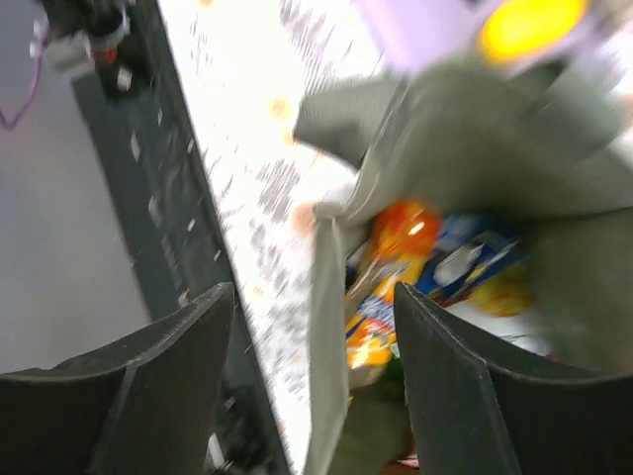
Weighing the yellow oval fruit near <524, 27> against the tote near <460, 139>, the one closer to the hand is the tote.
